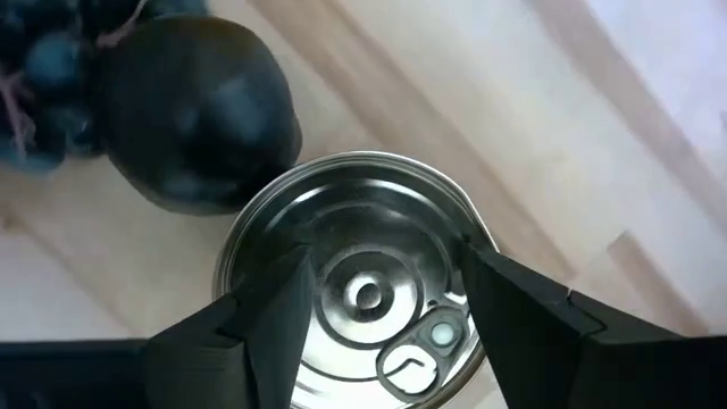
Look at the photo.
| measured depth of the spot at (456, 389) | 11.2 centimeters |
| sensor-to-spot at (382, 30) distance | 14.1 centimeters |
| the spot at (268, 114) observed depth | 10.0 centimeters |
